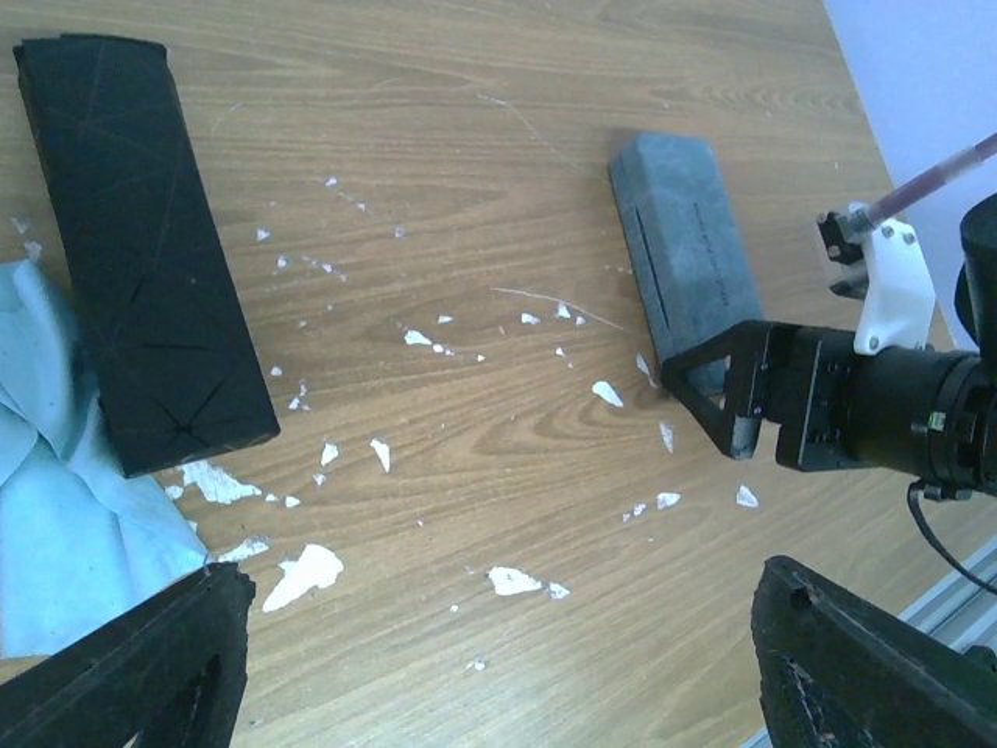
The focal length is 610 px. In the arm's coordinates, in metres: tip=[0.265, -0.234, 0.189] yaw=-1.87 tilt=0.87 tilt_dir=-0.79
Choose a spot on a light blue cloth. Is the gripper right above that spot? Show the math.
Light blue cloth: pixel (95, 541)
Where the gripper would land: (283, 582)
Offset right in the image ≈ -0.066 m
Offset up in the image ≈ 0.014 m
Image right, in the arm's axes = (cos(yaw), sin(yaw)) = (cos(-1.87), sin(-1.87)) = (-0.295, -0.956)
Image up, in the arm's axes = (-sin(yaw), cos(yaw)) = (0.956, -0.295)
Move = offset right · image right + offset up · image up = -0.066 · (-0.295, -0.956) + 0.014 · (0.956, -0.295) = (0.033, 0.059) m
Target = tip + move = (0.265, -0.234) + (0.033, 0.059) = (0.298, -0.175) m
Distance to move = √(0.033² + 0.059²) = 0.068 m
Lined up (within 0.02 m)? 0.068 ≥ 0.02, so no
